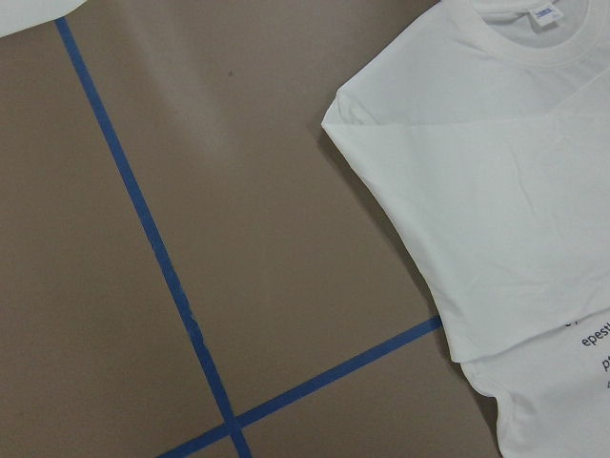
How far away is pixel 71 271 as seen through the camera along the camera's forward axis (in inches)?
14.39

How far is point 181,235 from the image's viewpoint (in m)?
0.38

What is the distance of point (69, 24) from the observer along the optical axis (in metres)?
0.41

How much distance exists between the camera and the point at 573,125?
1.404 ft

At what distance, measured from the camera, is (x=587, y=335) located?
383mm

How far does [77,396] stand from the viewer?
0.35 m

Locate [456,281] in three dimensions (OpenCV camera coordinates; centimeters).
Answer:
(13.0, 4.2, 38.2)

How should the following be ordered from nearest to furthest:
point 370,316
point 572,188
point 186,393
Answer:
point 186,393 < point 370,316 < point 572,188

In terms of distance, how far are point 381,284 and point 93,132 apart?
28.6cm

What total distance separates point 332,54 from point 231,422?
0.34 metres

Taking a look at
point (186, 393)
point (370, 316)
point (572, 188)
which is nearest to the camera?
point (186, 393)

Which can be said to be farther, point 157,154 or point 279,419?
point 157,154

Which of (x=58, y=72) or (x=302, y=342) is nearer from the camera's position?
(x=302, y=342)

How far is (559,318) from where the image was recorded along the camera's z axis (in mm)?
383

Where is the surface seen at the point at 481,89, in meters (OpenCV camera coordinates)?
(0.170, -0.137, 0.427)

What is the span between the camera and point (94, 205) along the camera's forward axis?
37.8 centimetres

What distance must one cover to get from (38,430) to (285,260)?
9.10 inches

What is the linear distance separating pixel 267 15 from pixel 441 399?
383mm

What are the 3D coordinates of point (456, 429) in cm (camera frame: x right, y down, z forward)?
(12.4, 16.3, 36.4)

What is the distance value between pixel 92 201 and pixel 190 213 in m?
0.08

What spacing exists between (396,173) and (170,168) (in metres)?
0.20

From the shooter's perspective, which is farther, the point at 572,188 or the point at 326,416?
the point at 572,188

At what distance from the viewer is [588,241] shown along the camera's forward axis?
15.86 inches
